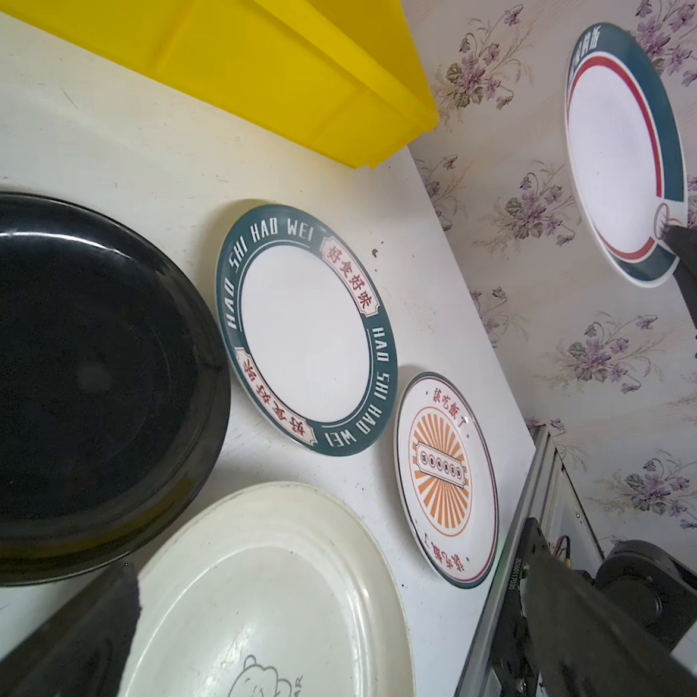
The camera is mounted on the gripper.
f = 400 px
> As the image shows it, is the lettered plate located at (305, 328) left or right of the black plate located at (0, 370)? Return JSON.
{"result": "right"}
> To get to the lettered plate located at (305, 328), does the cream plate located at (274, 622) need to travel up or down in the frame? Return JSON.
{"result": "up"}
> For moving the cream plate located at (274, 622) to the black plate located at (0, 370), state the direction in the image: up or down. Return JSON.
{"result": "up"}
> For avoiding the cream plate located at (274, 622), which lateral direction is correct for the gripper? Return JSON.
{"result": "right"}
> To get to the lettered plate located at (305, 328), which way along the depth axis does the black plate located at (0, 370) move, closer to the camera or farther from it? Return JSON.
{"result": "farther"}
